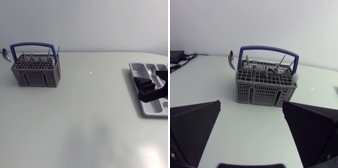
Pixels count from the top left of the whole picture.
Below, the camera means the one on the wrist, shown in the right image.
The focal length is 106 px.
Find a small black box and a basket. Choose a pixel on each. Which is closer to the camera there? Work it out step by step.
Small black box: at (171, 57), depth: about 58.5 cm
Basket: at (266, 86), depth: about 35.3 cm
Depths: 35.3 < 58.5
Closer: basket
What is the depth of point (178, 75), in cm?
52.5
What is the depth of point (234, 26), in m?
0.615
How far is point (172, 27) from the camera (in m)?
0.592
